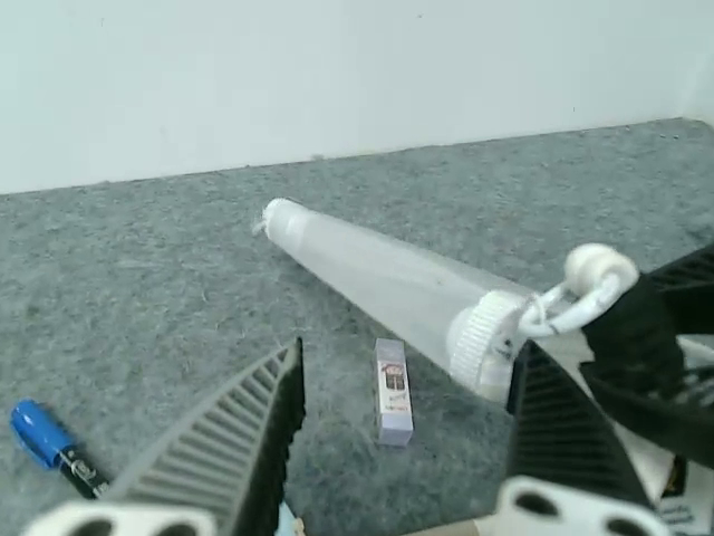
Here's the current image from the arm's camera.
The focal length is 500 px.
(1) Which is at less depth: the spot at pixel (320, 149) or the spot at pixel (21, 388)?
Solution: The spot at pixel (21, 388)
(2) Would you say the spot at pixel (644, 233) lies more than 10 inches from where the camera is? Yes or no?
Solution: Yes
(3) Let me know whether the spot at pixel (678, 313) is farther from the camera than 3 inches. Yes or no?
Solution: Yes
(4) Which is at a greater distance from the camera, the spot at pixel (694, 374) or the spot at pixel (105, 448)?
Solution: The spot at pixel (105, 448)
